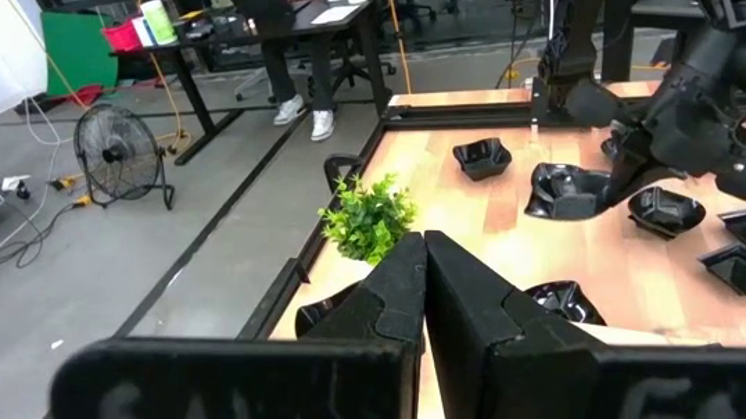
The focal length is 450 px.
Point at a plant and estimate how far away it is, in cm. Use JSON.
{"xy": [372, 218], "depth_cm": 54.8}
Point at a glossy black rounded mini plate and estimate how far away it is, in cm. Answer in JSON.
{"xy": [669, 212], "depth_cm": 55.4}
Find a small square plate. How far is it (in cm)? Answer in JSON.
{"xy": [735, 265], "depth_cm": 50.9}
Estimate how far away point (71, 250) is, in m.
2.125
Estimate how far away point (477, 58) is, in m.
3.160
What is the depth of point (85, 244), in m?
2.136
